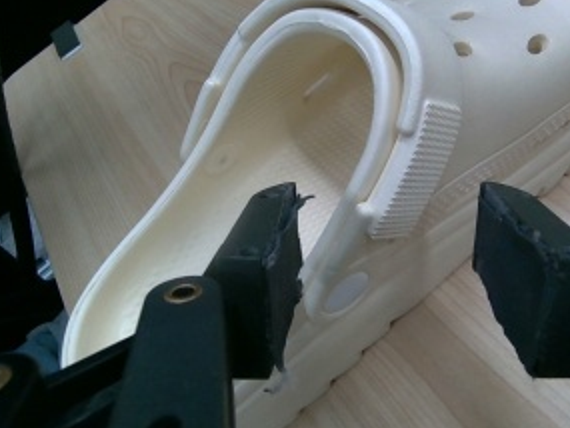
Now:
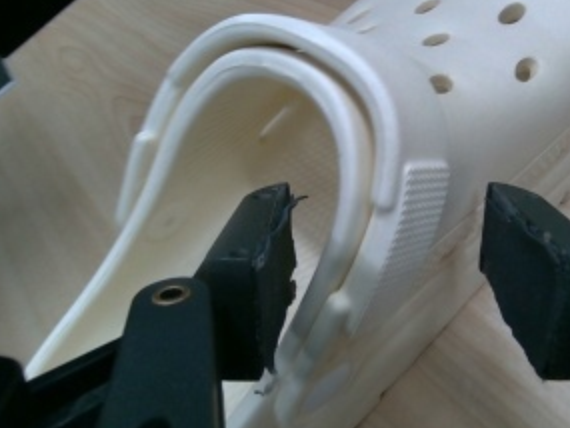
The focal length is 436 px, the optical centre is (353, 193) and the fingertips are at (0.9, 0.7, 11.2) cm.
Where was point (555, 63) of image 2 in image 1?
[564, 41]
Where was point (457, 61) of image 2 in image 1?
[478, 33]
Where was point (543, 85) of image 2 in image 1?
[551, 58]
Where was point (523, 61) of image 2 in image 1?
[535, 37]
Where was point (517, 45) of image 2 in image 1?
[531, 23]
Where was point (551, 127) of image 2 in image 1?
[556, 98]
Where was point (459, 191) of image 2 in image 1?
[468, 140]
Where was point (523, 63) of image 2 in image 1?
[535, 38]
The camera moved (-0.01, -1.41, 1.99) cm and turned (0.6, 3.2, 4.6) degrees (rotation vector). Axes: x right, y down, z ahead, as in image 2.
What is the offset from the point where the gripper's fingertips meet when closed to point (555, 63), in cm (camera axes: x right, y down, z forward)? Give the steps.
Same point in image 1: (564, 41)
Lens distortion: small
Corrected for the turn = (564, 41) rotated by (-0.6, -3.2, -4.6) degrees = (522, 35)
Shift in x = 522 - 555 = -33 px
Pixels from centre = 522 - 353 = 169 px
Depth = (focal length · move right - pixels from centre · move ahead) / shift = (436 · (-0.01) - 169 · 1.99) / (-33) = (-4.36 - 336.31) / (-33) = -340.67 / (-33) = 10.3 cm
Right of the camera = (x - centre x) · depth / focal length = (555 - 353) · 10.3 / 436 = 4.8 cm
Down from the camera = (y - centre y) · depth / focal length = (63 - 193) · 10.3 / 436 = -3.1 cm
From the fingertips = (right, down, depth) - fingertips = (4.8, -3.1, 10.3) - (0.9, 0.7, 11.2) = (3.9, -3.8, -0.9) cm
Is that point where the fingertips would close? no
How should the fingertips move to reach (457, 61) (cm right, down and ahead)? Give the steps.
Same point in image 1: (478, 33)
Lens distortion: small
Corrected for the turn = (478, 33) rotated by (-0.6, -3.2, -4.6) degrees = (439, 32)
Shift in y = 32 - 61 = -29 px
Pixels from centre = 32 - 193 = -161 px
Depth = (focal length · move down - pixels from centre · move ahead) / shift = (436 · (-1.41) - (-161) · 1.99) / (-29) = (-614.76 - (-320.39)) / (-29) = -294.37 / (-29) = 10.2 cm
Right of the camera = (x - centre x) · depth / focal length = (457 - 353) · 10.2 / 436 = 2.4 cm
Down from the camera = (y - centre y) · depth / focal length = (61 - 193) · 10.2 / 436 = -3.1 cm
From the fingertips = (right, down, depth) - fingertips = (2.4, -3.1, 10.2) - (0.9, 0.7, 11.2) = (1.5, -3.8, -1.0) cm
Is that point where the fingertips would close? no
